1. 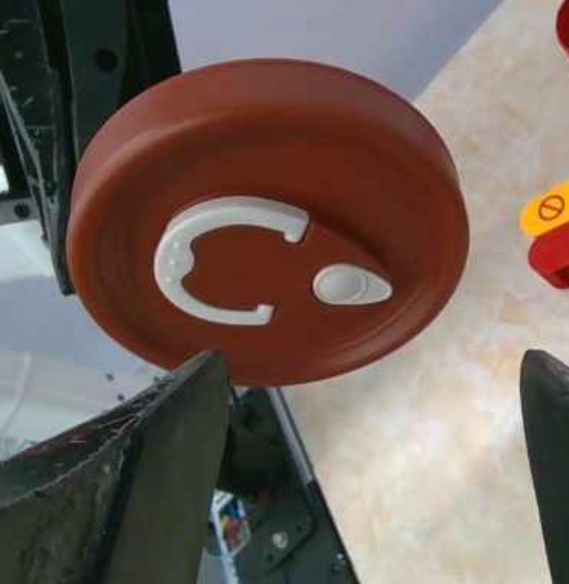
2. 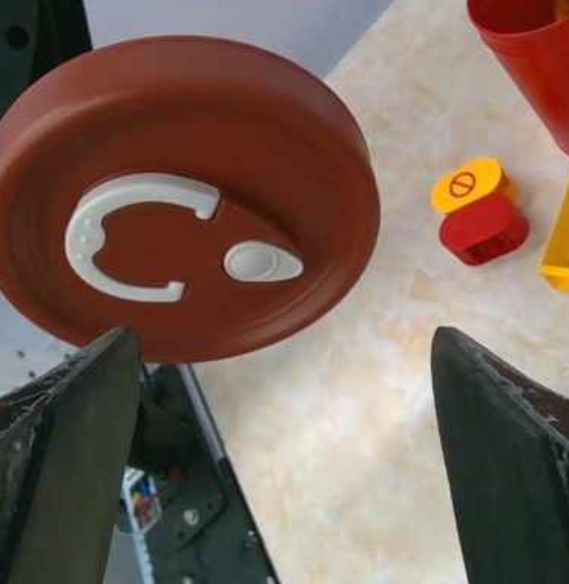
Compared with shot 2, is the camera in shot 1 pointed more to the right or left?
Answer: Left
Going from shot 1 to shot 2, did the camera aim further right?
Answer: Yes
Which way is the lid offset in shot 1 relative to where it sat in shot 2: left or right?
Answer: Right
